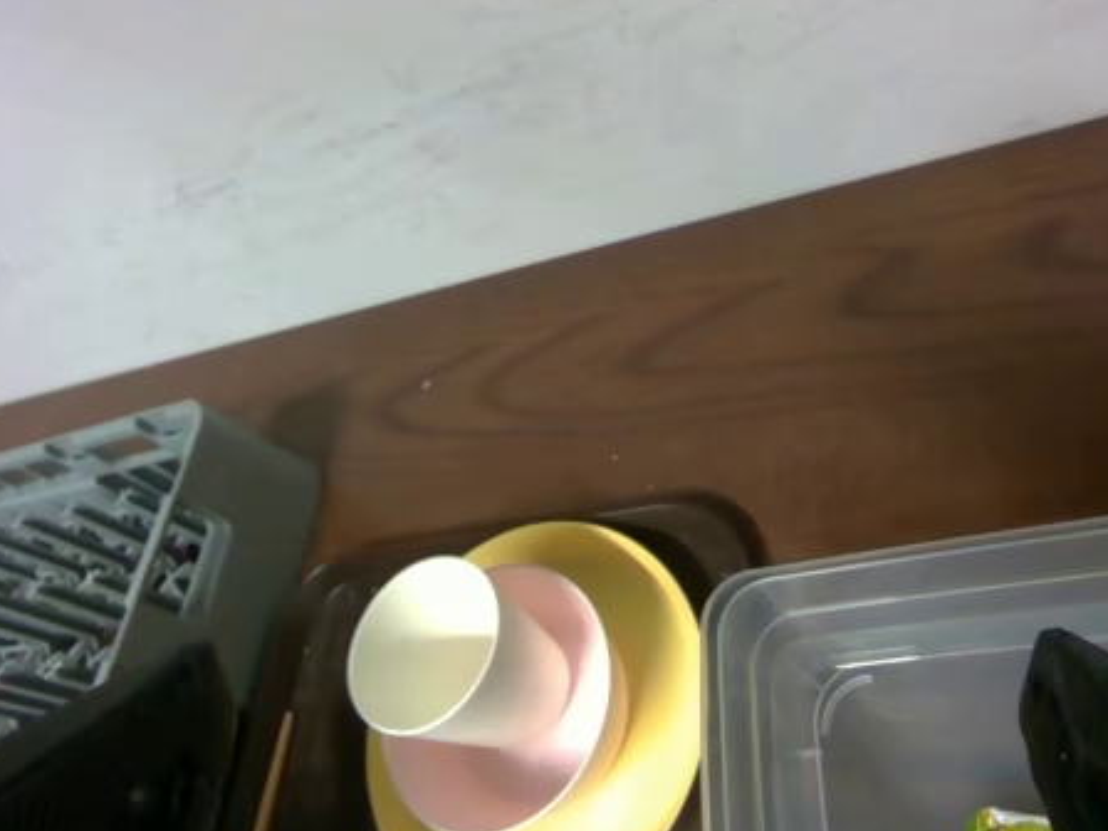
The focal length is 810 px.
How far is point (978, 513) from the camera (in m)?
0.35
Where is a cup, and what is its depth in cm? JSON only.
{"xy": [456, 661], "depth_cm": 33.3}
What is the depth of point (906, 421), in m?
0.39
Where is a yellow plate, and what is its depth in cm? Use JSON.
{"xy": [609, 822], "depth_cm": 34.4}
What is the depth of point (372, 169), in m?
0.52
